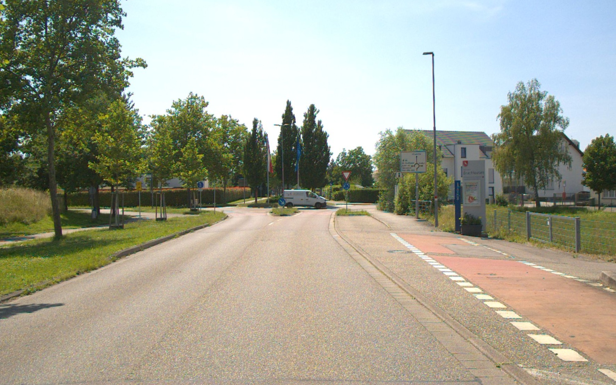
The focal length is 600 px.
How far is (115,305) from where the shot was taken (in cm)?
880

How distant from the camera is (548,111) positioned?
226ft

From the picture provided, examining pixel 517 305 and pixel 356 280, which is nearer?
pixel 517 305

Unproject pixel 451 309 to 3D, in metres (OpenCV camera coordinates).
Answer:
(1.91, 1.48, 8.00)

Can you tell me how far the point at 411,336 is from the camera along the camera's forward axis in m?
6.55

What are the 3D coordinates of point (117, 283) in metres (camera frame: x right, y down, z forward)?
(-3.57, 1.62, 11.34)

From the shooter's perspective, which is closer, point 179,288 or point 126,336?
point 126,336

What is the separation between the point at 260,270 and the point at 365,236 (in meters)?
10.7

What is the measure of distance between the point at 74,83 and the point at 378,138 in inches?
1194

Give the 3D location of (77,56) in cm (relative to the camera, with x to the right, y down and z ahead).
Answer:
(-941, -529, 2476)

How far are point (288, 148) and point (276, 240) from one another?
58.8m

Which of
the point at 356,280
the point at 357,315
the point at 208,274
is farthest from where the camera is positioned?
the point at 208,274

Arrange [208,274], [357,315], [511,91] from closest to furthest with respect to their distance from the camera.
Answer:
[357,315] → [208,274] → [511,91]

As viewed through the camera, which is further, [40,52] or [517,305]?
[40,52]

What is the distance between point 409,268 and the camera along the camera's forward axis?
12796 mm

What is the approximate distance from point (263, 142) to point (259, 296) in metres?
64.4

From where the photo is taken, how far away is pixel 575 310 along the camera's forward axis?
8032 mm

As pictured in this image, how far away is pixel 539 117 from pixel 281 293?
65520mm

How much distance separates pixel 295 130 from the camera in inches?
3122

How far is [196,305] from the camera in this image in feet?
27.6

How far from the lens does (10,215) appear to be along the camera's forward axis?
4110 cm

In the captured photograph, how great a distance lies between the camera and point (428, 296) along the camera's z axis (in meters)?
9.06

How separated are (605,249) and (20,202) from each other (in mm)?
39283
